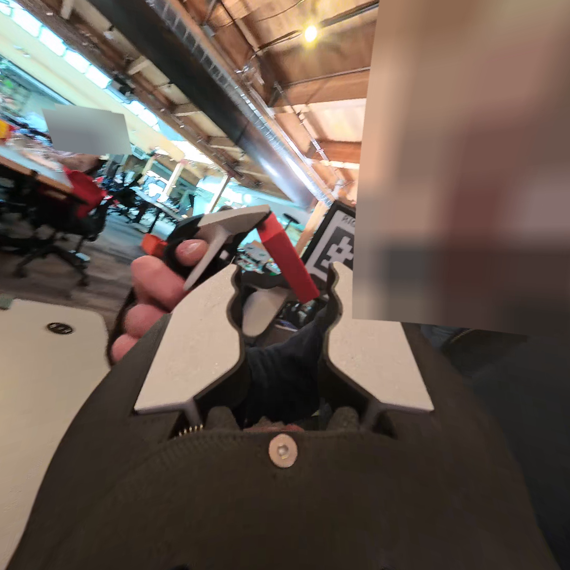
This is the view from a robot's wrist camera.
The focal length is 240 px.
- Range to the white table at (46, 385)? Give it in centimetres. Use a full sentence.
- The white table at (46, 385) has a depth from the camera of 28.0 centimetres.
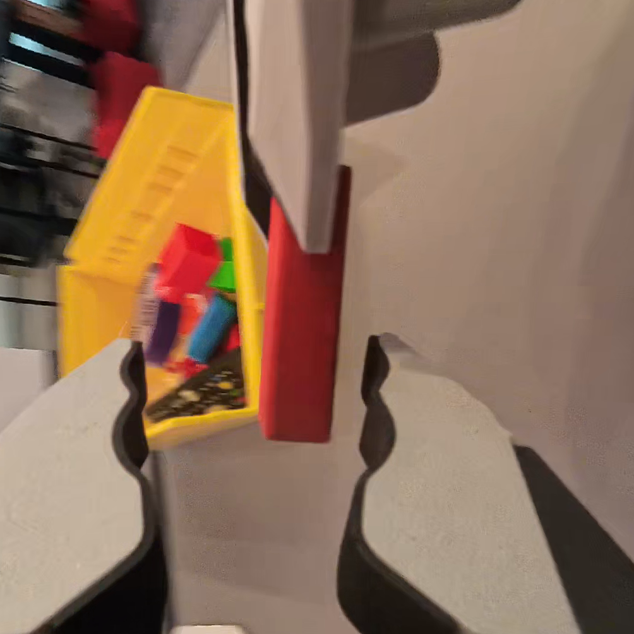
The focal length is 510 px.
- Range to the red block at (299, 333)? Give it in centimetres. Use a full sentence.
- The red block at (299, 333) has a depth from the camera of 11.3 centimetres.
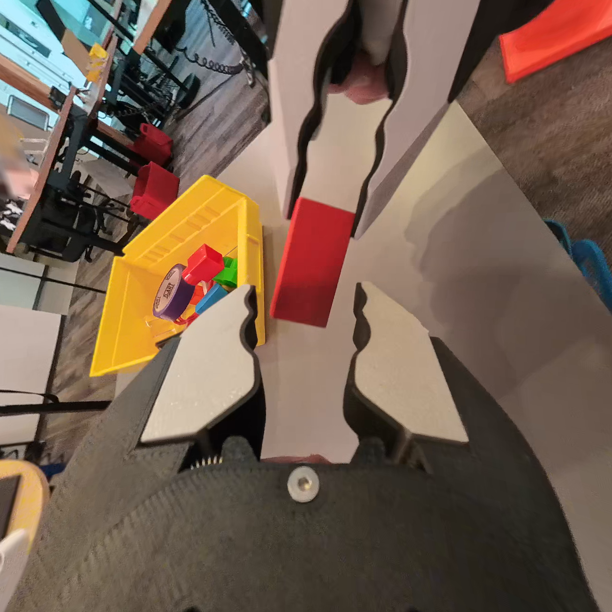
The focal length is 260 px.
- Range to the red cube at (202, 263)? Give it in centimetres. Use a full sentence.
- The red cube at (202, 263) has a depth from the camera of 34.7 centimetres.
